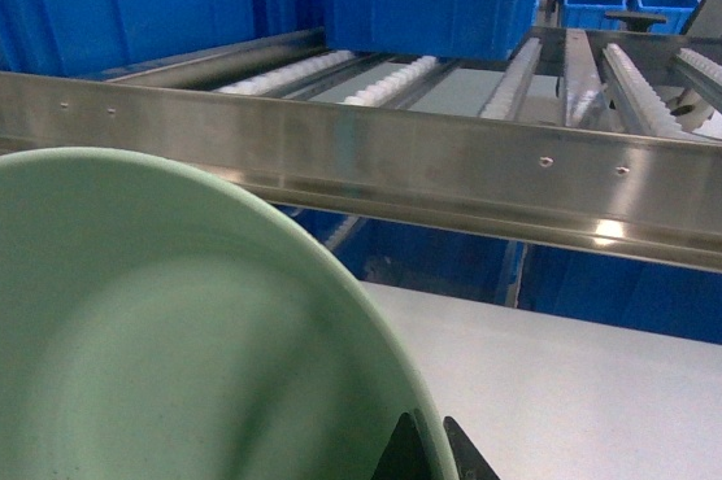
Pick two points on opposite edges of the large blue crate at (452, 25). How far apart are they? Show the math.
Actual size ~ 34.6 cm
Edges: (326, 25), (530, 25)
Size in the image = 530 - 326 = 204 px
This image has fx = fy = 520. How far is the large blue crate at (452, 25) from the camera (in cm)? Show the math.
Depth = focal length * actual size / size in the image = 520 * 34.6 / 204 = 88.2 cm
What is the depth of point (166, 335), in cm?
11.7
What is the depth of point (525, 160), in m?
0.424
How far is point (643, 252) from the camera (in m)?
0.443
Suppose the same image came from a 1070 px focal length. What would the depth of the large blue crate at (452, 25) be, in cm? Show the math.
Depth = focal length * actual size / size in the image = 1070 * 34.6 / 204 = 181.5 cm
